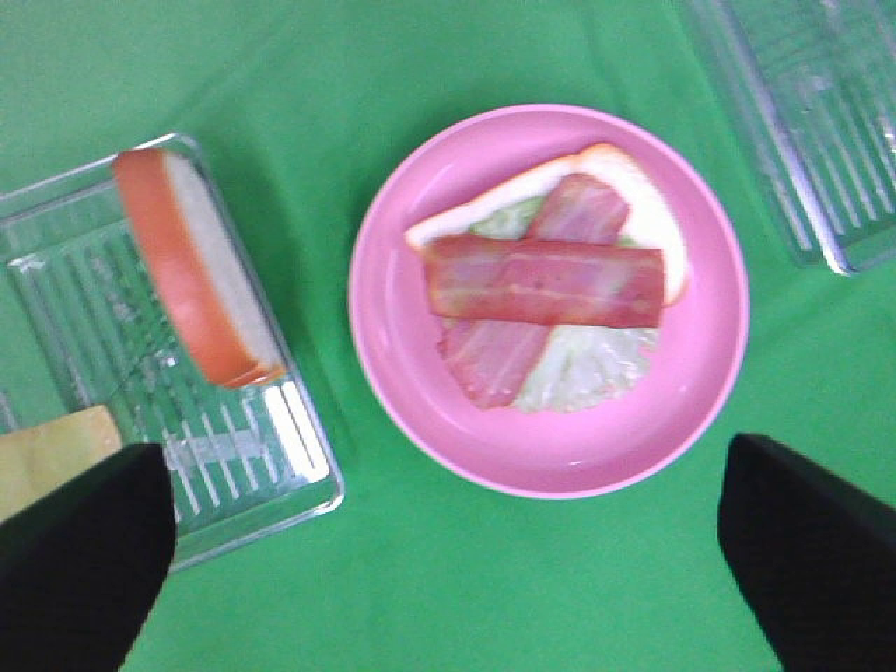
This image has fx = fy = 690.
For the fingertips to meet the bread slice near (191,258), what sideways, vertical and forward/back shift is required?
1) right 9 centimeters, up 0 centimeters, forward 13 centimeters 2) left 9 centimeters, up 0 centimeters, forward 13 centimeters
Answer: 2
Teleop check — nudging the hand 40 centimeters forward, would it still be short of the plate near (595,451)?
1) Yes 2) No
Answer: 2
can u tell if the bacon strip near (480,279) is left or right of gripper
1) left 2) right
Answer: 2
